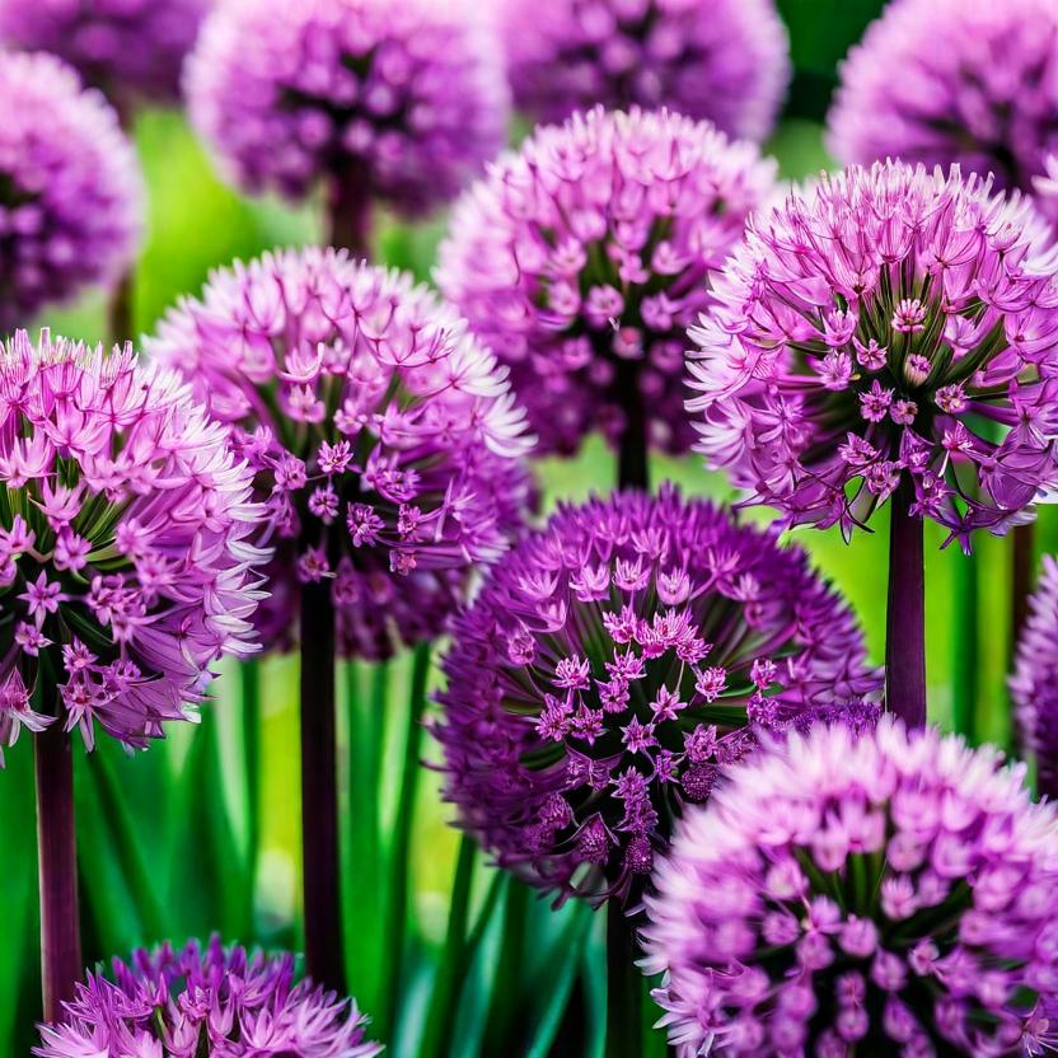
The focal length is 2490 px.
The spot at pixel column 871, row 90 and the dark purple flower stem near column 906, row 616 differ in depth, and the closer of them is the dark purple flower stem near column 906, row 616.
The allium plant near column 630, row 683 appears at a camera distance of 60 centimeters.
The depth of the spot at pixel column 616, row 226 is 68 centimeters.
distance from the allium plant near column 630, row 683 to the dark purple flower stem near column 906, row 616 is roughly 7 centimeters
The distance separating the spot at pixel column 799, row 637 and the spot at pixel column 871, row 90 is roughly 27 centimeters.
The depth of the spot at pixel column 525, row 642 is 61 centimeters.
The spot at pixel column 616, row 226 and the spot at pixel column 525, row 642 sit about 14 centimeters from each other.
